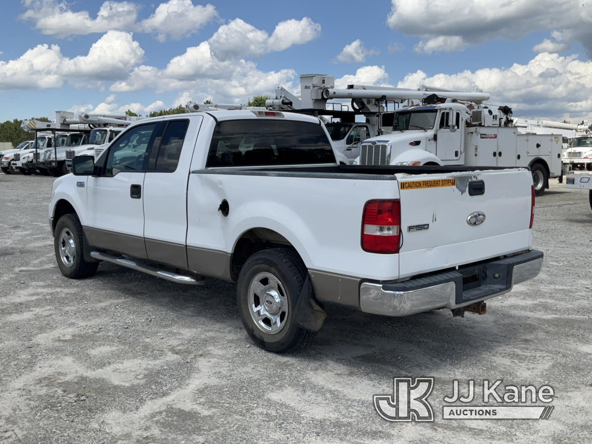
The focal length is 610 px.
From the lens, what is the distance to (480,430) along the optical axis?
145 inches

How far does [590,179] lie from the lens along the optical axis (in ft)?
39.7

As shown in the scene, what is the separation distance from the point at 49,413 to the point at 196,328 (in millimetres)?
1946

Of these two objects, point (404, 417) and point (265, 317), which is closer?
point (404, 417)

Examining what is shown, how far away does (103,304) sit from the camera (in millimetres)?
6562

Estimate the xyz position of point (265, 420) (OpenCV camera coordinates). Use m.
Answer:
(-0.19, 1.23, 3.81)

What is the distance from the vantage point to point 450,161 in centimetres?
1567

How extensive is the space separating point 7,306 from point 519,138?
1515 cm

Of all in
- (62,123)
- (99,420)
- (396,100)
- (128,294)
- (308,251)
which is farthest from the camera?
(62,123)

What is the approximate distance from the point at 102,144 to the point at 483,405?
24.8 metres

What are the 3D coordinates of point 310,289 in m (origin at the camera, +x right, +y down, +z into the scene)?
(0.11, 0.51, 4.61)

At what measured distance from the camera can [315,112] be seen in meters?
18.9

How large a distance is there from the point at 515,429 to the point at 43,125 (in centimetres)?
3233

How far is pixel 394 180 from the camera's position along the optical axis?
407 centimetres

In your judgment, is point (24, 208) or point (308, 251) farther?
point (24, 208)

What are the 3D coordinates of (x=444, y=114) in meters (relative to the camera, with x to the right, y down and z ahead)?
(3.73, -2.70, 15.49)

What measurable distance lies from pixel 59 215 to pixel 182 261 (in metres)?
3.11

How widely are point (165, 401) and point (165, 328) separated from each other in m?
1.68

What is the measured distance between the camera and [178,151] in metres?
5.88

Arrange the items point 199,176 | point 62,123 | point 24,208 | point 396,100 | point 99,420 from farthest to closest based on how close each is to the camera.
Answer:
point 62,123, point 396,100, point 24,208, point 199,176, point 99,420

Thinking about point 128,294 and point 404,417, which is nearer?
point 404,417

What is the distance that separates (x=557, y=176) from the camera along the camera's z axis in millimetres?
19375

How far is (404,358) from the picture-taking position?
491 cm
